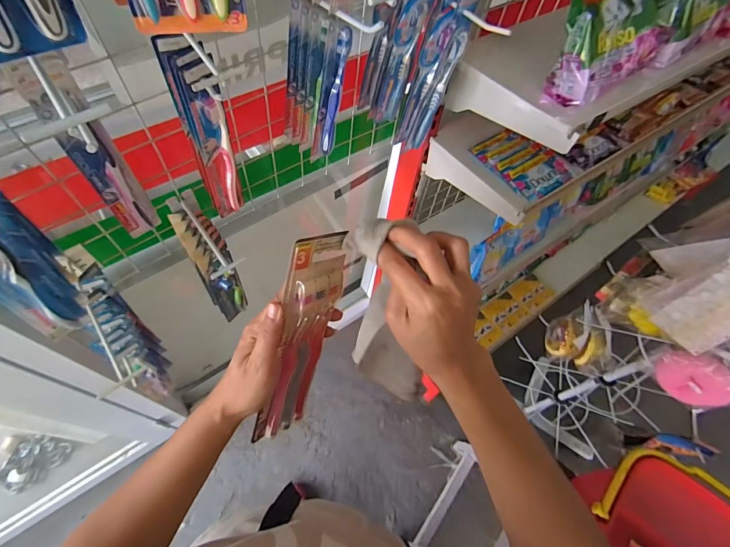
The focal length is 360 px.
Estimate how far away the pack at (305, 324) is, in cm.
34.5
